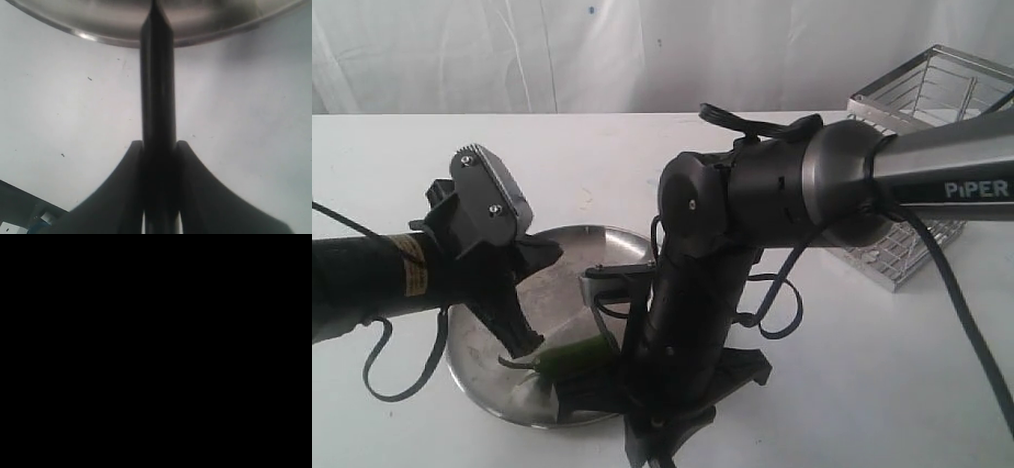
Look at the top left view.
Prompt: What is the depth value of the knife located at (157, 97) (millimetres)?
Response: 98

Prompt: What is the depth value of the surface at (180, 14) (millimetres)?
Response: 118

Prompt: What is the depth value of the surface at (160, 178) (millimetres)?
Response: 99

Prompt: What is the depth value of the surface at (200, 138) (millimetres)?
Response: 157

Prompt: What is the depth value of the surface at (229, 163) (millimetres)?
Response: 161

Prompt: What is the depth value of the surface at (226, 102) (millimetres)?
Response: 141

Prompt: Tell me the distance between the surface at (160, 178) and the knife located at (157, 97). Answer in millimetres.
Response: 33

